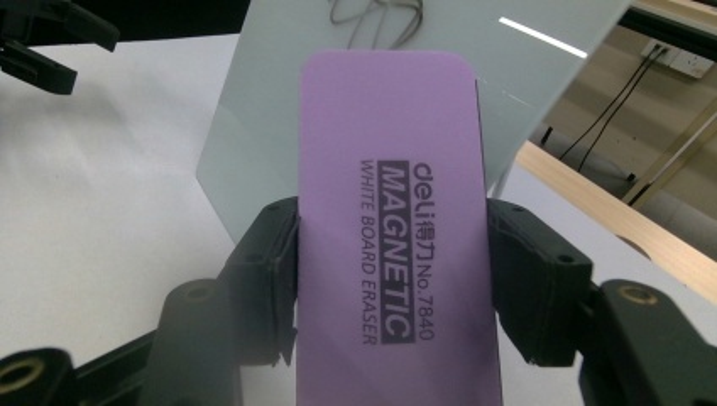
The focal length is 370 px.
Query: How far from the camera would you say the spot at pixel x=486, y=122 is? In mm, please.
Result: About 143 mm from the camera.
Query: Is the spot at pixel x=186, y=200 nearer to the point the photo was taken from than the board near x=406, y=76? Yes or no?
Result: no
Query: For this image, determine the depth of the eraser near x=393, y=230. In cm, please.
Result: I'd say 9.1 cm.
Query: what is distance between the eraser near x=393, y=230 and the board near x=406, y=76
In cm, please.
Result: Just about 4.1 cm.
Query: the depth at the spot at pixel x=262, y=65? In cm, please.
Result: Maybe 24.4 cm.
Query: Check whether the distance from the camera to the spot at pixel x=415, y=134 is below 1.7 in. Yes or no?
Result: no
